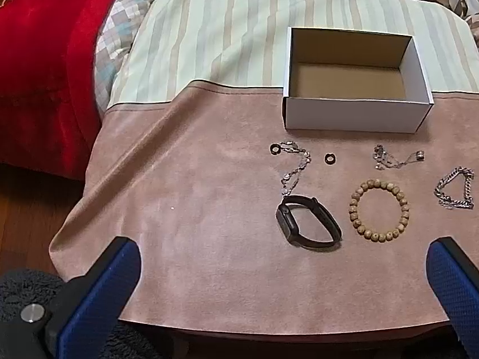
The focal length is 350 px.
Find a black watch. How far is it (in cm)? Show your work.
Pixel: (284, 214)
Edges: (276, 217), (339, 228)
Apparent size = sqrt((339 - 276)**2 + (228 - 217)**2) = 64 px
Actual size ~ 7.2 cm
Depth = focal length * actual size / apparent size = 350 * 7.2 / 64 = 39.4 cm
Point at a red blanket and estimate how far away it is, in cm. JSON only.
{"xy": [1, 87], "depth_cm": 47.4}
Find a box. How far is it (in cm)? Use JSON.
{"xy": [346, 79], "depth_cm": 48.9}
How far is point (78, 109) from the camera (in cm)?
50.1
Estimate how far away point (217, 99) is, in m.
0.467
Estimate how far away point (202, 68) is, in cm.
49.6
